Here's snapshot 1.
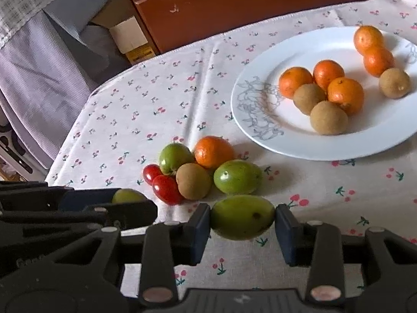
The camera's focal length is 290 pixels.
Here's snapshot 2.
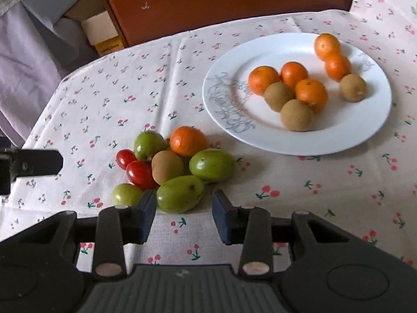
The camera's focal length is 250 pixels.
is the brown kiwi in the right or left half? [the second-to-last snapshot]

right

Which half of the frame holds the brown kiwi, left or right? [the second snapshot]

right

